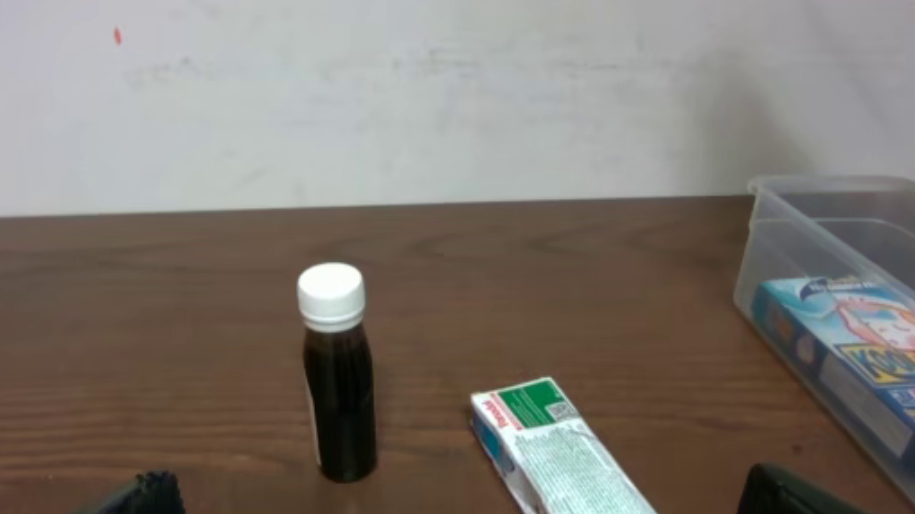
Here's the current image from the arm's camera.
Looking at the picture, what's the actual width of the small dark bottle seen at (x=329, y=286) (m)?

0.030 m

